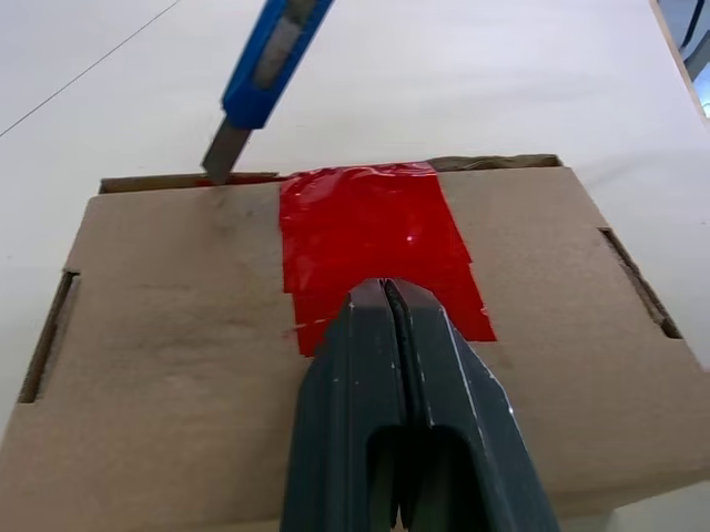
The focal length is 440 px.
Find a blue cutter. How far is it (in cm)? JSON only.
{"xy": [286, 24], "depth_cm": 10.6}
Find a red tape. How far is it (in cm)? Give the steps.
Position in the image: (356, 224)
Edges: (283, 265), (466, 249)
Size in pixels = √((466 − 283)² + (265 − 249)²) = 184 px
True size ≈ 4.8 cm
Depth = focal length × true size / size in pixels = 440 × 4.8 / 184 = 11.5 cm
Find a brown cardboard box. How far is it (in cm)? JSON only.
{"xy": [153, 415], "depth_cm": 8.7}
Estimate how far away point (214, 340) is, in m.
0.097
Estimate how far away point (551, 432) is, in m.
0.088
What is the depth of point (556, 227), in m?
0.120
